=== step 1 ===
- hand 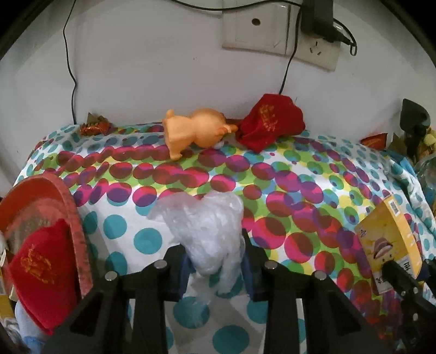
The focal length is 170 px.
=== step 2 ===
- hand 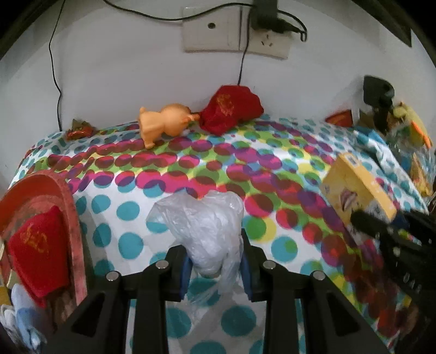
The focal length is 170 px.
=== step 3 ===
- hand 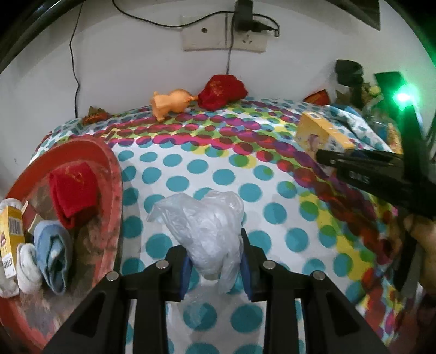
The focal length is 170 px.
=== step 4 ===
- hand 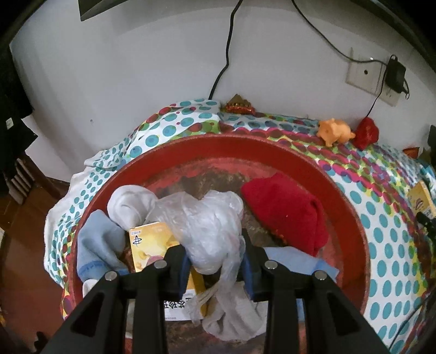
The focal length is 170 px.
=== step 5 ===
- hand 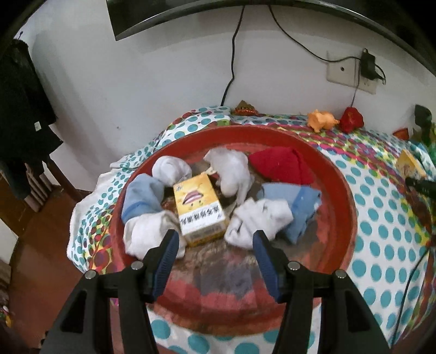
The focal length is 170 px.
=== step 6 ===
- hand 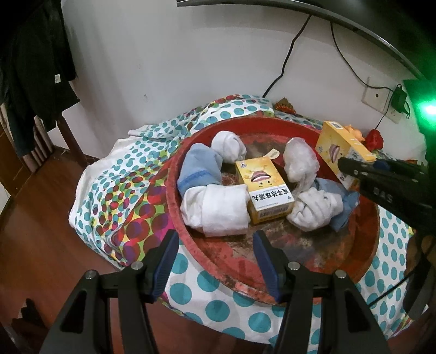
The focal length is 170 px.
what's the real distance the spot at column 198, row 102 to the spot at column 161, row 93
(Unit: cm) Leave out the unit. 15.1
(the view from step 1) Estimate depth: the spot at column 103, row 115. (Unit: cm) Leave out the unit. 22.8
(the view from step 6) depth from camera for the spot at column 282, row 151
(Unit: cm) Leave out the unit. 29.1
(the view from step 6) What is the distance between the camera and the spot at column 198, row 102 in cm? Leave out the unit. 50.7
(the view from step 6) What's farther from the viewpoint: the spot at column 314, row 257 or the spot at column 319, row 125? spot at column 319, row 125
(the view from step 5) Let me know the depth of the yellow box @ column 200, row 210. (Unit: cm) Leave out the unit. 18.6
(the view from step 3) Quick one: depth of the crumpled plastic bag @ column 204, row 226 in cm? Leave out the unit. 8.9
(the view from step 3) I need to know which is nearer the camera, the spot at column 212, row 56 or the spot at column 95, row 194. spot at column 95, row 194
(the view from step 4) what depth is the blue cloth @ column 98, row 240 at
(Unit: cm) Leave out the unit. 12.9
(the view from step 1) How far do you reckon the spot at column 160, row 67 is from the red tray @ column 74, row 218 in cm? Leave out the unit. 21.0
